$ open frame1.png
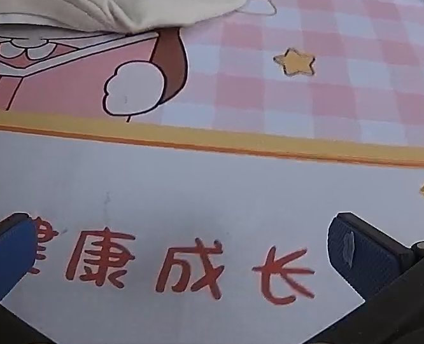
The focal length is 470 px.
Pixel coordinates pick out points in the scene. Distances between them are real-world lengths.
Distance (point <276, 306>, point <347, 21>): 20.9 cm
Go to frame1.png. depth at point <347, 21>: 30.4 cm
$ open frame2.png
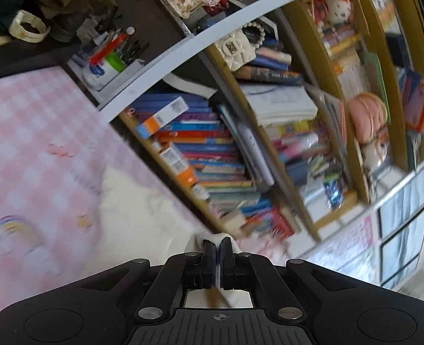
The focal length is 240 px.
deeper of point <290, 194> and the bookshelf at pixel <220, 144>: point <290, 194>
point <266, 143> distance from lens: 68.2 cm
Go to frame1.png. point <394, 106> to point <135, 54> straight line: 15.2 cm
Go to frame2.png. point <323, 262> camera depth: 153.9 cm
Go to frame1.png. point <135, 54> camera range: 26.7 cm
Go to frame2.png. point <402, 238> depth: 168.5 cm
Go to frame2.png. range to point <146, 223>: 44.7 cm
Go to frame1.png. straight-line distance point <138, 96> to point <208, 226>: 8.5 cm
